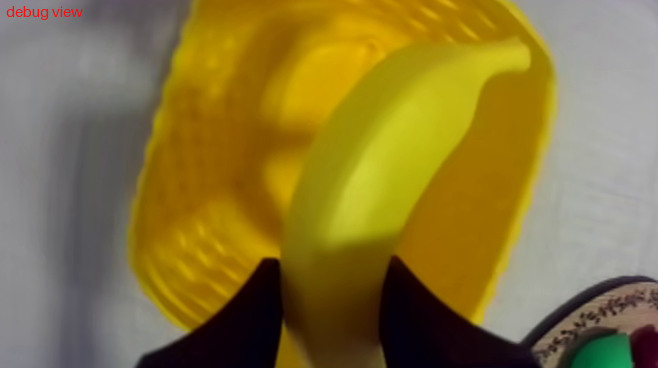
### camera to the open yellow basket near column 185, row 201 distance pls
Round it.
9 inches.

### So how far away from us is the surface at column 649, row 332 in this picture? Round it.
12 inches.

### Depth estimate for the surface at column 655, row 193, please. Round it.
13 inches.

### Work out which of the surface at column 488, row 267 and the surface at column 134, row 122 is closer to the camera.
The surface at column 488, row 267.

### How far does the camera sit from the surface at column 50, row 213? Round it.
11 inches.

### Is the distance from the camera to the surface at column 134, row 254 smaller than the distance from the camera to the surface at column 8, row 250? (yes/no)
Yes.

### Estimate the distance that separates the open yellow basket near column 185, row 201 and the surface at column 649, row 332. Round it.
18 inches.

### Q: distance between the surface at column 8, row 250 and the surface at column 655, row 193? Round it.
25 inches.

